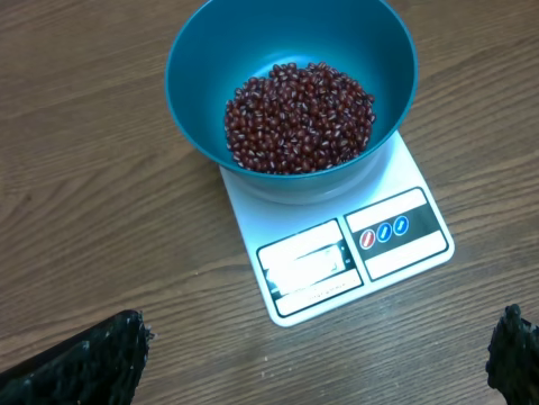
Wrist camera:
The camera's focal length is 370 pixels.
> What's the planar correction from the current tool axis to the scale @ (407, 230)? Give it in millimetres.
65 mm right, 73 mm down.
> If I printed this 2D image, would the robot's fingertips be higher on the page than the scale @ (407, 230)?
No.
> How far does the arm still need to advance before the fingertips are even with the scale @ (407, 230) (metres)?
~0.177 m.
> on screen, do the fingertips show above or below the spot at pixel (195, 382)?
Above.
